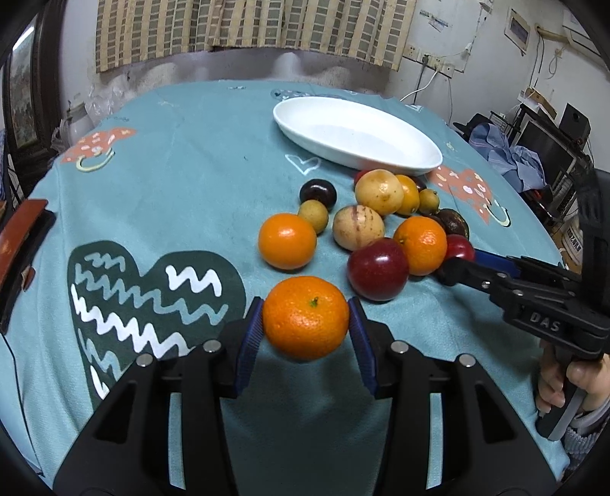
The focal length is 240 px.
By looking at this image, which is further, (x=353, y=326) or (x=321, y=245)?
(x=321, y=245)

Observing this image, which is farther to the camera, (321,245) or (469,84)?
(469,84)

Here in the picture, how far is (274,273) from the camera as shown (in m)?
0.154

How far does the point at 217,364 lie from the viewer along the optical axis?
0.069 metres

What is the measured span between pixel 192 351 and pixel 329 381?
0.253 feet

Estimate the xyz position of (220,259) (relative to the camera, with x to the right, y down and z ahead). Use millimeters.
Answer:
(-59, 12, 154)

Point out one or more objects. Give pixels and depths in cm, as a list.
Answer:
- mandarin (305, 332): 9.8 cm
- small orange (287, 241): 14.2 cm

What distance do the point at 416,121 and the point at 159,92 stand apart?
646mm

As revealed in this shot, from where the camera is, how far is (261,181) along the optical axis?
21.8 centimetres

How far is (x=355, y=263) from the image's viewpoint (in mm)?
140

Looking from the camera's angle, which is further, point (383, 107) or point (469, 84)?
point (469, 84)

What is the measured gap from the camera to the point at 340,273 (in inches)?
6.38

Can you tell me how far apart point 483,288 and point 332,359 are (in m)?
0.109

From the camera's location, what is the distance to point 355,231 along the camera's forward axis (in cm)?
15.6

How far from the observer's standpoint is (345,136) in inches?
12.68

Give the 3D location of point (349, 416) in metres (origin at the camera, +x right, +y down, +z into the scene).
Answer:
(0.023, 0.094, 0.099)

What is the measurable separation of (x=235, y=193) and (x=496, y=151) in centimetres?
123.0

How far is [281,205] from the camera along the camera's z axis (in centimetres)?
19.9
